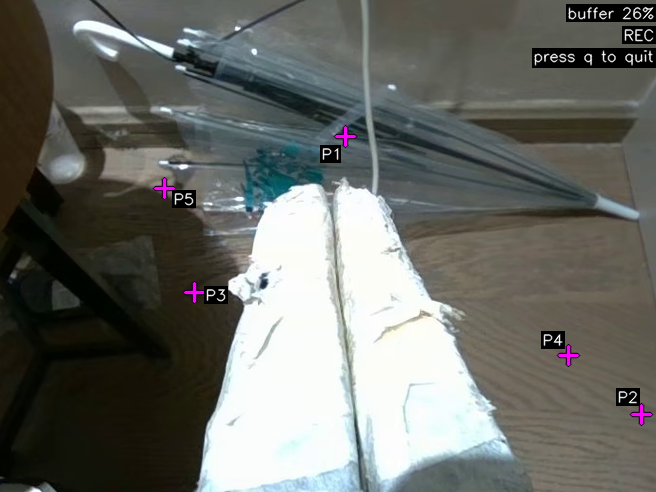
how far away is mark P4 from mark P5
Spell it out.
five hundred forty-seven millimetres

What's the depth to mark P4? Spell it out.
seven hundred twenty-one millimetres

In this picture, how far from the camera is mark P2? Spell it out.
six hundred ninety-five millimetres

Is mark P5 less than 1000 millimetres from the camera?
yes

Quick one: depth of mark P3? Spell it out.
seven hundred sixty millimetres

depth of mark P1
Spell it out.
seven hundred twenty-two millimetres

